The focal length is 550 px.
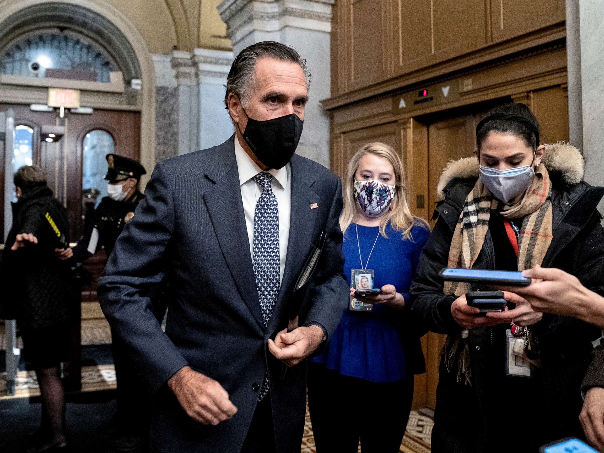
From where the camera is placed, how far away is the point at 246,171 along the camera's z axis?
5.13ft

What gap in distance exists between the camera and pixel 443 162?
4.01m

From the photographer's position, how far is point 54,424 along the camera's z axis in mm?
3403

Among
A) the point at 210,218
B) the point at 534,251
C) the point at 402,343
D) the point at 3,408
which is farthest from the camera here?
the point at 3,408

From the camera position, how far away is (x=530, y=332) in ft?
5.67

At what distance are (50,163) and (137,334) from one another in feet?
23.9

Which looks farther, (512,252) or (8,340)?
(8,340)

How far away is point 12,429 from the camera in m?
3.80

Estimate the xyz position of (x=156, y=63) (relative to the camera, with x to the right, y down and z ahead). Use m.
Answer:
(-2.14, -2.40, 8.04)

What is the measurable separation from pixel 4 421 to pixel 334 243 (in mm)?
3465

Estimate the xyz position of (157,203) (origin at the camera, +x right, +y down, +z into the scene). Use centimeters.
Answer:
(-38, -6, 143)

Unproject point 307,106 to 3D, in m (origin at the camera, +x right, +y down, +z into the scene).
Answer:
(0.05, -1.06, 4.82)

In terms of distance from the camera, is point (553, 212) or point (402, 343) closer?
point (553, 212)

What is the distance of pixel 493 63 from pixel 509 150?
70.9 inches

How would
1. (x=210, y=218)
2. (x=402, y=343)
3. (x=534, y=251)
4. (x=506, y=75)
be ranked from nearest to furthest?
(x=210, y=218) → (x=534, y=251) → (x=402, y=343) → (x=506, y=75)

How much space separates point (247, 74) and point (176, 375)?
2.69 ft

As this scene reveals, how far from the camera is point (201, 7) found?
7.53 meters

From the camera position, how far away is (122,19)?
25.8 ft

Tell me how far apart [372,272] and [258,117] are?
943 mm

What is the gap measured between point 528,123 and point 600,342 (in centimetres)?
76

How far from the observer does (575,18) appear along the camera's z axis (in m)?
2.56

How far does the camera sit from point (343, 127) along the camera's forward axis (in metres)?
4.75
